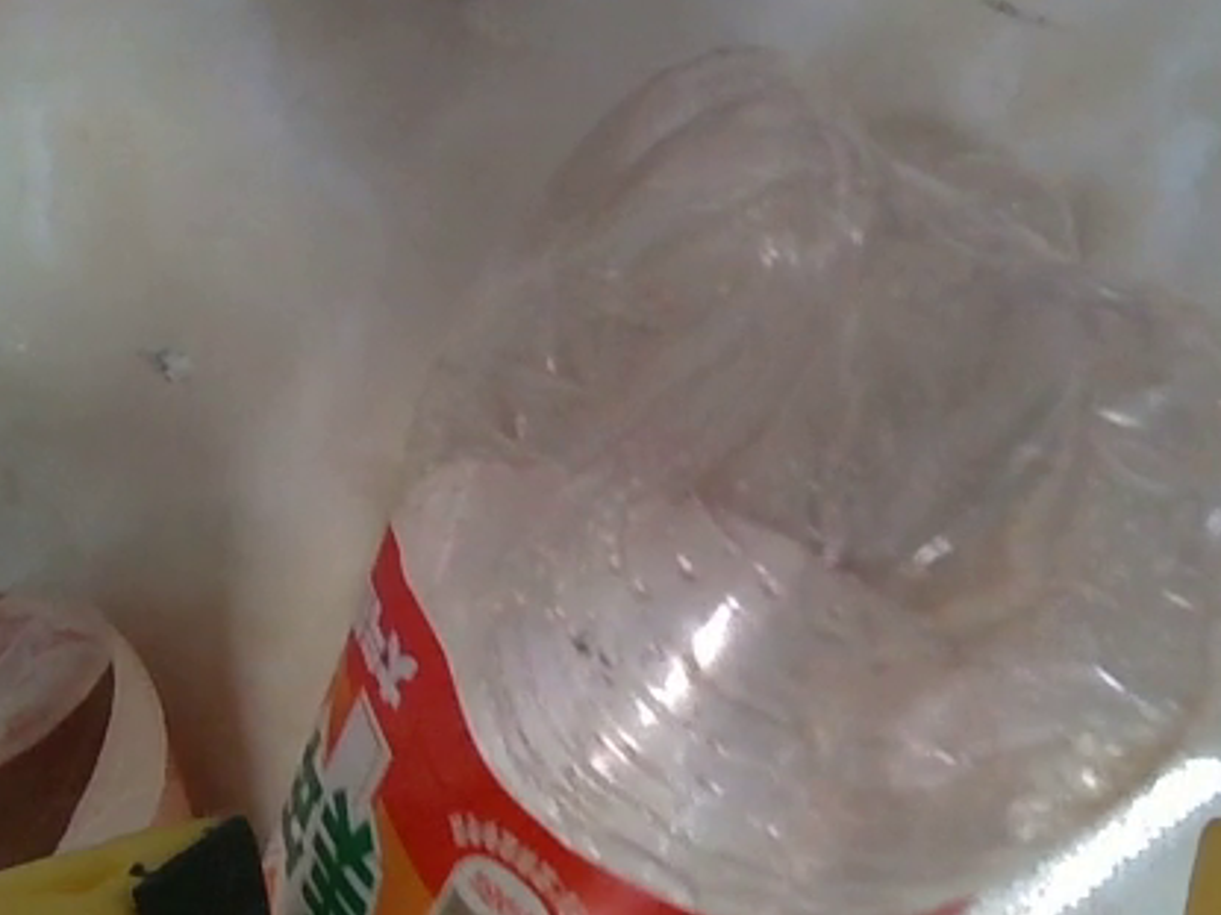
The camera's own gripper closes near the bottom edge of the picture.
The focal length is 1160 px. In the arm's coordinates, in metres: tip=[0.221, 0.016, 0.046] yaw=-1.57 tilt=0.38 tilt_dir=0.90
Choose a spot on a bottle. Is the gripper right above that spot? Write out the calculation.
Bottle: at (636, 869)
Where the gripper would land: (726, 876)
Error right in the picture ≈ -0.001 m
Error up in the picture ≈ 0.012 m
Picture right, in the arm's axes = (cos(yaw), sin(yaw)) = (cos(-1.57), sin(-1.57)) = (0.001, -1.000)
Picture up, in the arm's axes = (-sin(yaw), cos(yaw)) = (1.000, 0.001)
Move = error right · picture right + error up · picture up = -0.001 · (0.001, -1.000) + 0.012 · (1.000, 0.001) = (0.012, 0.001) m
New position = tip + move = (0.221, 0.016) + (0.012, 0.001) = (0.233, 0.017) m
Length of the move = √(0.012² + 0.001²) = 0.012 m
Lined up (within 0.02 m)? 0.012 < 0.02, so yes
